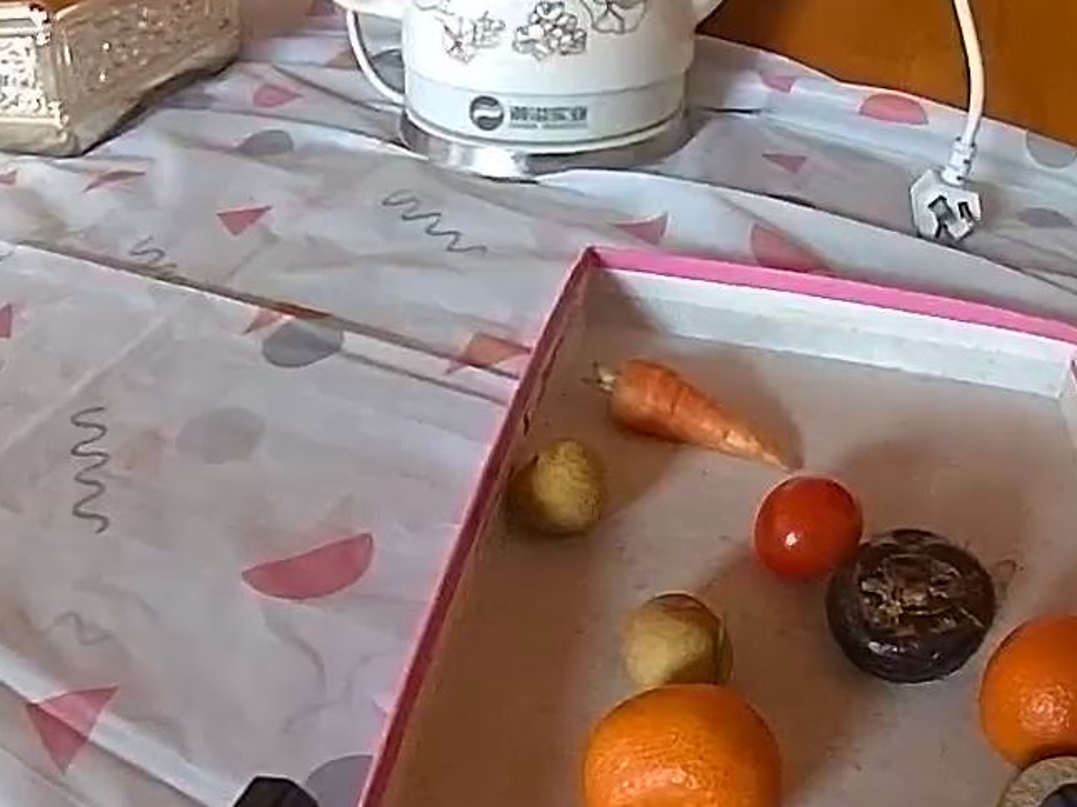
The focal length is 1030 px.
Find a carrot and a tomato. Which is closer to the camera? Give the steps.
Carrot: pixel (682, 409), depth ≈ 31.1 cm
Tomato: pixel (807, 527), depth ≈ 26.6 cm
Comparison: 26.6 < 31.1
Answer: tomato
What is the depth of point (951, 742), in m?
0.24
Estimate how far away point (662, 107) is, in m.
0.48
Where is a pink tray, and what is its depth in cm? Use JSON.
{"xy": [415, 681], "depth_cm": 21.2}
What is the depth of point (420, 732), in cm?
23.0
